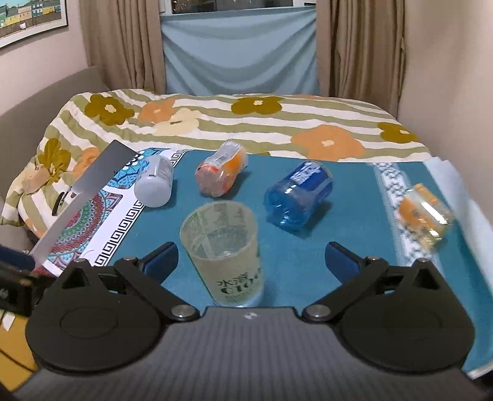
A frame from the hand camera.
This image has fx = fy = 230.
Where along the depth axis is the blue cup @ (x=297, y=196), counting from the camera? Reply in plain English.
The scene depth at the blue cup @ (x=297, y=196) is 267mm.

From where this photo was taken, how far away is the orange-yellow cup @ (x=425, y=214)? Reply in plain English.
Seen from the camera, the orange-yellow cup @ (x=425, y=214) lies at a depth of 237mm.

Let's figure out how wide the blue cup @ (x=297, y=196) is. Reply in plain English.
In reality, the blue cup @ (x=297, y=196) is 56mm wide.

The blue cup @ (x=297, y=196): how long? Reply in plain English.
The true length of the blue cup @ (x=297, y=196), not its pixel size, is 102mm.

